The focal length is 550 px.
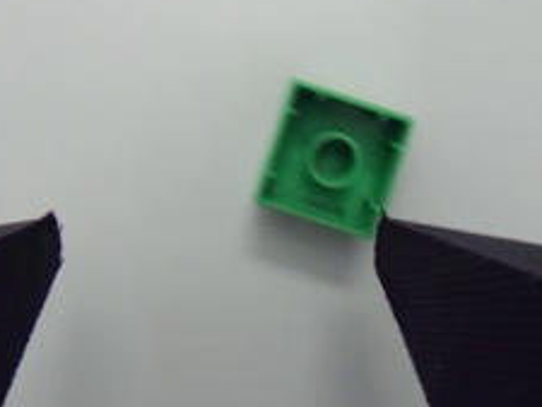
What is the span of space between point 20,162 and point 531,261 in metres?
0.145

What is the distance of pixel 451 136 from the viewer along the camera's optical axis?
0.499ft

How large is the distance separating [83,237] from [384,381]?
105mm

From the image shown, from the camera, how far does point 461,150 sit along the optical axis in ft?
0.502

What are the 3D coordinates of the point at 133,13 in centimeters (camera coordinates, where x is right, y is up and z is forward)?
(-4.0, 5.4, 14.7)

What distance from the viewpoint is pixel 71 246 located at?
6.40 inches

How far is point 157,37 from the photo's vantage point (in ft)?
0.486

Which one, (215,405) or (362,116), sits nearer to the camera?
(362,116)

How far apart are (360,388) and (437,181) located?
0.230 ft

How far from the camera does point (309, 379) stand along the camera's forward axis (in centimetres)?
16.9

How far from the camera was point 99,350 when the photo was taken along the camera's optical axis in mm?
170

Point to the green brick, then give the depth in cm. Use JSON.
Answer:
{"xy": [328, 155], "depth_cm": 15.0}

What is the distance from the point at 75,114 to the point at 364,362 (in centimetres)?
11.7

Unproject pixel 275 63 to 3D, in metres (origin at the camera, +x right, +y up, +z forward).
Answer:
(0.002, 0.039, 0.149)

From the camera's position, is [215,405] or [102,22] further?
[215,405]

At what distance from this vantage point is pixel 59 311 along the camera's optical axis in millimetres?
167

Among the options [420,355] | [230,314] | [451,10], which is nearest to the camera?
[420,355]

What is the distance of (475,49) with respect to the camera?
0.481 ft
